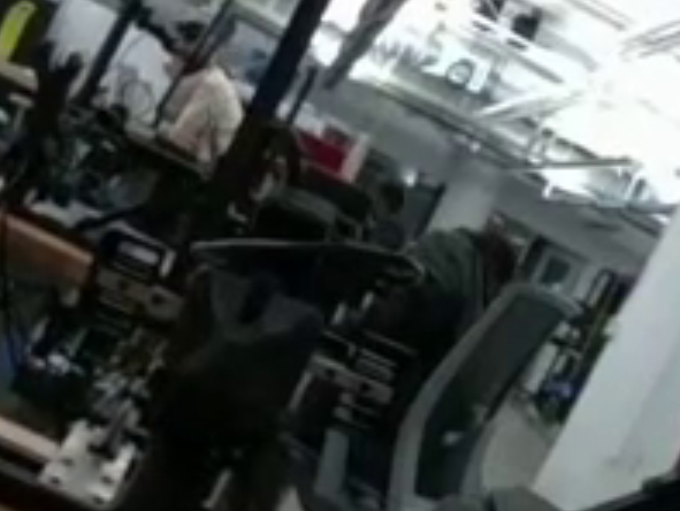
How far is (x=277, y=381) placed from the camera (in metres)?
0.58

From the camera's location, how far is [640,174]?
6044 millimetres

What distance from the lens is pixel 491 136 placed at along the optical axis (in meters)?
6.11

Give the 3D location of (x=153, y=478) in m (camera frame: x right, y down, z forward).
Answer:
(-0.122, 0.147, 0.731)

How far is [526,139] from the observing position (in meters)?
6.10

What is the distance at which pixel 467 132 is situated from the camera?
6116 millimetres

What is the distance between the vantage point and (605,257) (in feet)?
20.09

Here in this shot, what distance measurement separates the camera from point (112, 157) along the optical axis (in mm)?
3429

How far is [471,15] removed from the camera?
6.02 meters

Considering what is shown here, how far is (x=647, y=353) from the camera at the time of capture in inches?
219.34
